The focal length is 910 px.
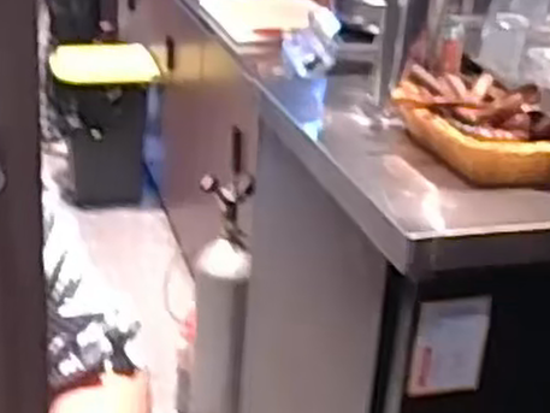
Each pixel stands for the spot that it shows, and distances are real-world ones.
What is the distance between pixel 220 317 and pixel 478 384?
833 mm

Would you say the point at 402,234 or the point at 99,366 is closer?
the point at 99,366

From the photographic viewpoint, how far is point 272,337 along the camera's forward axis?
5.563 feet

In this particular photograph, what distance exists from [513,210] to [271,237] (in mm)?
569

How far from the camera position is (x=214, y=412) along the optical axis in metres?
2.070

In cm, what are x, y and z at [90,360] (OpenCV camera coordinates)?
(-12.1, 10.1, 59.4)

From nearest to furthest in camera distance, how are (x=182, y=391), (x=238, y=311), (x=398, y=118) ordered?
(x=398, y=118)
(x=238, y=311)
(x=182, y=391)

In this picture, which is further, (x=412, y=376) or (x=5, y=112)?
(x=412, y=376)

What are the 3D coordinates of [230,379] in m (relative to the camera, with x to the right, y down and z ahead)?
(-0.097, 0.378, 1.979)

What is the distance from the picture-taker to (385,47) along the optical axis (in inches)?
57.45

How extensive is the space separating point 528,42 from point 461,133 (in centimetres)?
34.5

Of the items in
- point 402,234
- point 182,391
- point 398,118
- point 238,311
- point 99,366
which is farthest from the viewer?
point 182,391

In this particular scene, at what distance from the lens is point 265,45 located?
235.8cm

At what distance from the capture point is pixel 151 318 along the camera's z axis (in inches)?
92.23

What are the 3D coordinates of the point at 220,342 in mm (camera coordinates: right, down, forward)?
(-119, 299, 1995)

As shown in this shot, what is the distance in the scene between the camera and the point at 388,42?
4.773 feet

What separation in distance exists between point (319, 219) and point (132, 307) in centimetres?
109.5

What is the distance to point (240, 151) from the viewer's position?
221.9 cm

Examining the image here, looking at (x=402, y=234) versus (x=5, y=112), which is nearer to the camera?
(x=5, y=112)

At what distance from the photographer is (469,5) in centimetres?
195.9

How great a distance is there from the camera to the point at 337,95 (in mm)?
1769

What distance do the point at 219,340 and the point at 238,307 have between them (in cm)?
13.1

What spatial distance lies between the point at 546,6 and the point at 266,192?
23.06 inches
